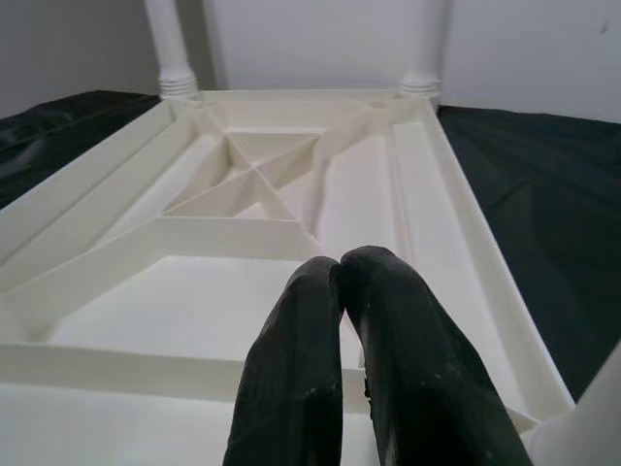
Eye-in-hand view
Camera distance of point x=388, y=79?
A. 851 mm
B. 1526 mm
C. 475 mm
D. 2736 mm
C
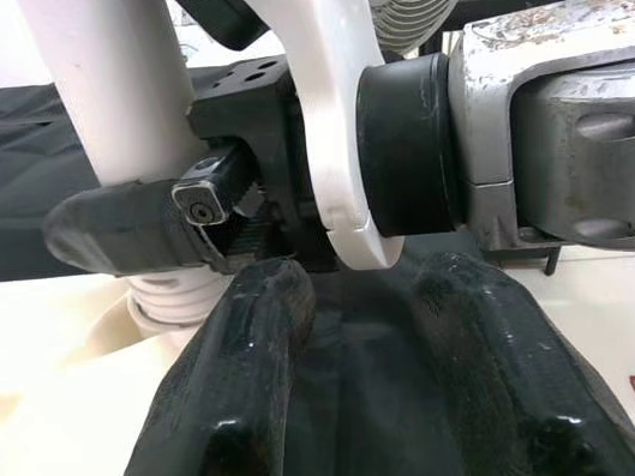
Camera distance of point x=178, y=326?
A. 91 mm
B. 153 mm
B
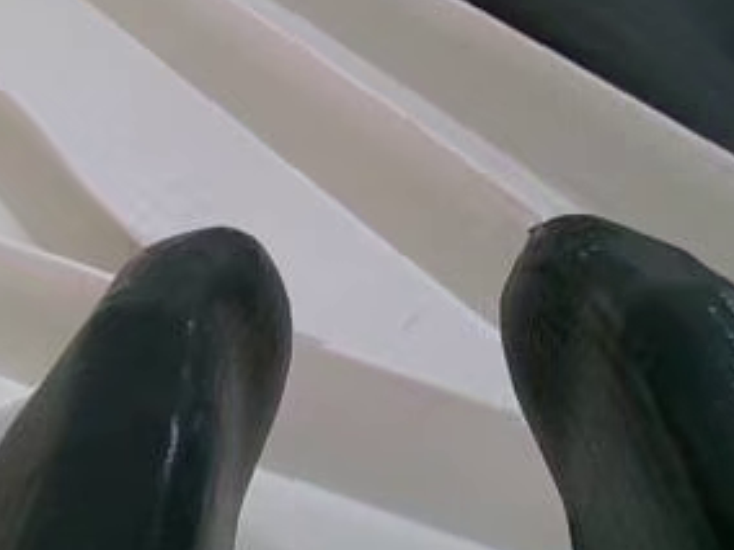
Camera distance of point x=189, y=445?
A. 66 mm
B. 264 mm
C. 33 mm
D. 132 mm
A
